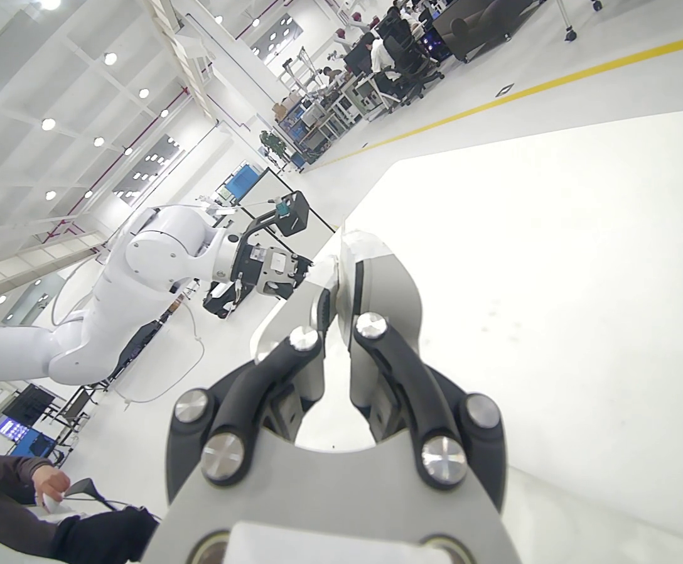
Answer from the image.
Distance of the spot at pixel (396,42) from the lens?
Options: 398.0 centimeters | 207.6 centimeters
398.0 centimeters

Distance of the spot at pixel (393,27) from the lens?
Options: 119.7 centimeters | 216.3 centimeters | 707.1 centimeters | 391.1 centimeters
391.1 centimeters

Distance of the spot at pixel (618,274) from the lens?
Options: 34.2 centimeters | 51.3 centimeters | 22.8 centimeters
22.8 centimeters

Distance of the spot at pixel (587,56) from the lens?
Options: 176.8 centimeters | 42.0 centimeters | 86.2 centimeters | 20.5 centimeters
176.8 centimeters

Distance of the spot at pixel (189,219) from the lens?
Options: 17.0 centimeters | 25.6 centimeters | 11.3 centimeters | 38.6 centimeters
38.6 centimeters

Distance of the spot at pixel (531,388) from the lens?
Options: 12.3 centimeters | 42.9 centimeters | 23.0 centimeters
23.0 centimeters

